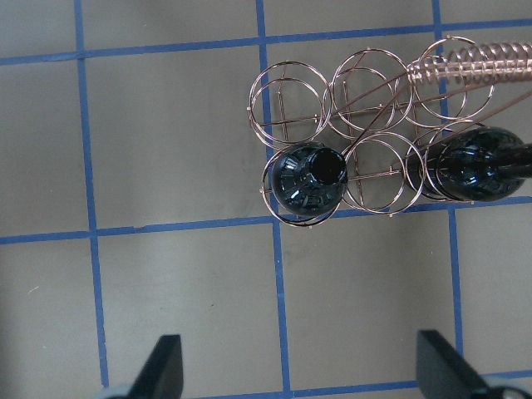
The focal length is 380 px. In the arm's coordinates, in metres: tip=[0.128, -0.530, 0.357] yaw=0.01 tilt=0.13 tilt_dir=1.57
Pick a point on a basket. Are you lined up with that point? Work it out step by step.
Basket: pixel (366, 108)
Going straight down, the gripper lands at: (278, 253)
Offset right in the image ≈ 0.122 m
Offset up in the image ≈ 0.192 m
Image right, in the arm's axes = (cos(yaw), sin(yaw)) = (cos(0.01), sin(0.01)) = (1.000, 0.010)
Image up, in the arm's axes = (-sin(yaw), cos(yaw)) = (-0.010, 1.000)
Move = offset right * image right + offset up * image up = 0.122 * (1.000, 0.010) + 0.192 * (-0.010, 1.000) = (0.120, 0.193) m
Goal = tip + move = (0.128, -0.530) + (0.120, 0.193) = (0.248, -0.337) m
Distance to move = sqrt(0.120^2 + 0.193^2) = 0.227 m
Lined up (within 0.02 m)? 0.227 >= 0.02, so no
